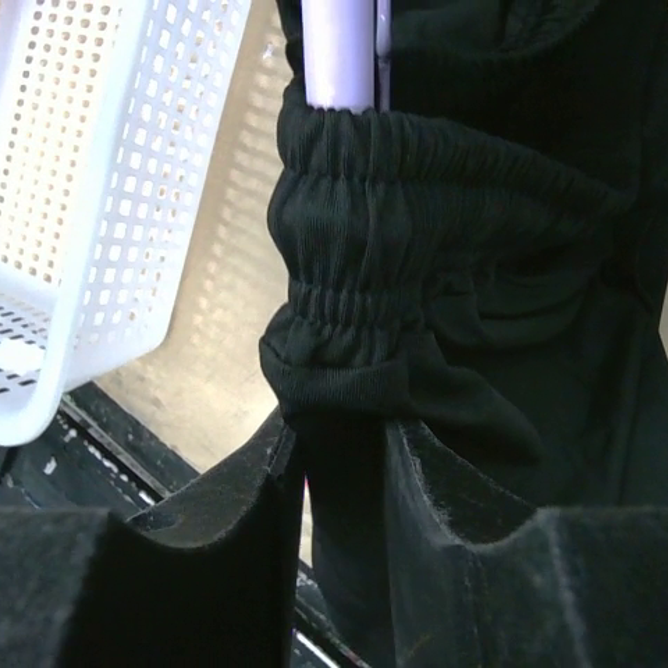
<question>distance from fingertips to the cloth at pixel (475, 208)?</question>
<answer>5.7 centimetres</answer>
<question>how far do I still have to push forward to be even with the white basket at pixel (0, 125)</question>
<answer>29.5 centimetres</answer>
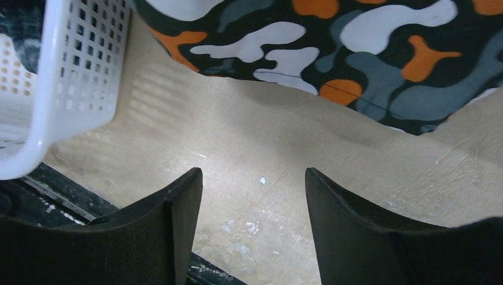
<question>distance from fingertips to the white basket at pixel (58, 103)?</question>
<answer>13.7 centimetres</answer>
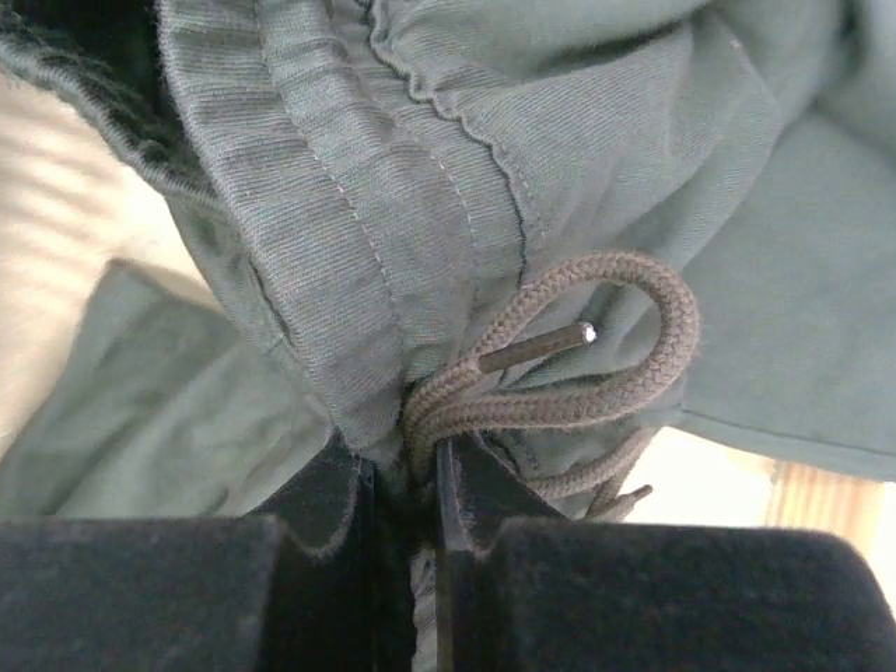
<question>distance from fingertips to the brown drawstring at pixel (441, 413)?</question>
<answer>4.3 centimetres</answer>
